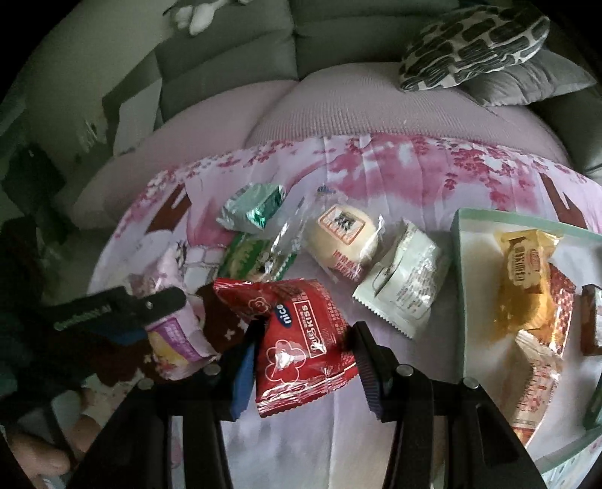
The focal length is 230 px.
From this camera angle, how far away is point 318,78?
1.722 feet

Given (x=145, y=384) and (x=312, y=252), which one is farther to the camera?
(x=312, y=252)

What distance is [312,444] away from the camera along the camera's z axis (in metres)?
0.138

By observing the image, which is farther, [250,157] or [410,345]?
[250,157]

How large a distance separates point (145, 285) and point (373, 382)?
6.63 inches

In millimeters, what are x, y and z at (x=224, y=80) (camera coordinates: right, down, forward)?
(-344, -780, 699)

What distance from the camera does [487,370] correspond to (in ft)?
0.406

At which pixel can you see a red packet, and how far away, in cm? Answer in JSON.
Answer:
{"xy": [301, 339], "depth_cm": 10.4}

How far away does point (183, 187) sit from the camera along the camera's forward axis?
0.347 m

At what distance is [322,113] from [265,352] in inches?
16.91

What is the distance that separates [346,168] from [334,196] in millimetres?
105

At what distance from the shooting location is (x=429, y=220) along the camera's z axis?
202 millimetres

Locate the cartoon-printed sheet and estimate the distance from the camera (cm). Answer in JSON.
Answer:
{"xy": [376, 177], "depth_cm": 24.6}

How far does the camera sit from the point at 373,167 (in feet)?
0.843

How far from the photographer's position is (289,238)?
194mm

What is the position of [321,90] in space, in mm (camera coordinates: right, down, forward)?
(38, -415, 434)

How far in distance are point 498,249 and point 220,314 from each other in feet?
0.923

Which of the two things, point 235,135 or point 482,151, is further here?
point 235,135

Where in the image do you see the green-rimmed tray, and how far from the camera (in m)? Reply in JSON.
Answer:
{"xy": [457, 263], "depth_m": 0.156}

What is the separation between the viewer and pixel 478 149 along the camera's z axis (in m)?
0.230
